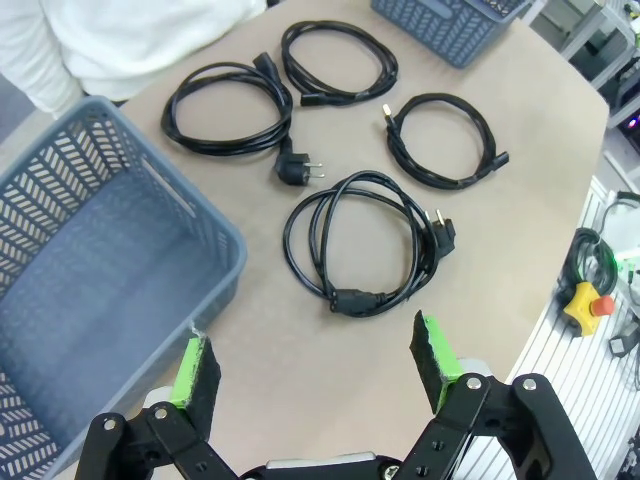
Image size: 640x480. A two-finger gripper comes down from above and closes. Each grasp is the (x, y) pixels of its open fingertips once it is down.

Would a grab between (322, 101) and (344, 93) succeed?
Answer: No

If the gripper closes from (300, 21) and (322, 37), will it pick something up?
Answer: Yes

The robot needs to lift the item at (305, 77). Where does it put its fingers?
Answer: [[372, 72], [402, 82]]

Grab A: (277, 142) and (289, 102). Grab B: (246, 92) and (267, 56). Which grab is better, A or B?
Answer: B

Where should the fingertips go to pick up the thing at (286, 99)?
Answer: [[266, 124], [300, 121]]

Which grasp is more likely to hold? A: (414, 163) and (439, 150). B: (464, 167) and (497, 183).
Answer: B

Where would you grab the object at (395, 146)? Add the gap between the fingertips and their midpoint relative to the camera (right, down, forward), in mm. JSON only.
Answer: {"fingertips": [[472, 163], [493, 183]], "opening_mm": 41, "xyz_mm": [219, -99, 457]}

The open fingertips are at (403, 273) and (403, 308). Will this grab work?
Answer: No

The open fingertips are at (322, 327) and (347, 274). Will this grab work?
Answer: Yes

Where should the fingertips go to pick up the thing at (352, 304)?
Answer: [[392, 277], [414, 304]]

